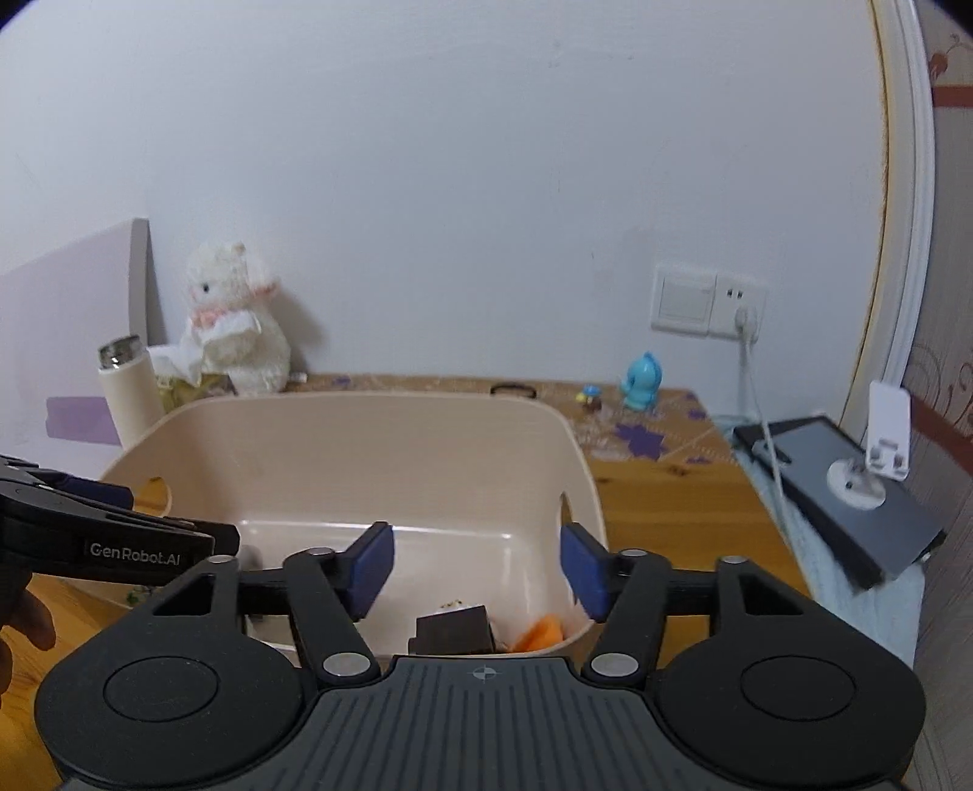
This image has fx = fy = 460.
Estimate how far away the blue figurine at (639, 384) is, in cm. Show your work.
True size ≈ 7.5 cm
Opposite edges: (633, 410), (648, 352)
Size in pixels = √((648 − 633)² + (410 − 352)²) = 60 px
Depth = focal length × true size / size in pixels = 460 × 7.5 / 60 = 57.5 cm
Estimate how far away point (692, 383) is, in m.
0.609
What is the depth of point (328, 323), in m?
0.610
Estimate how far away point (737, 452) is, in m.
0.547
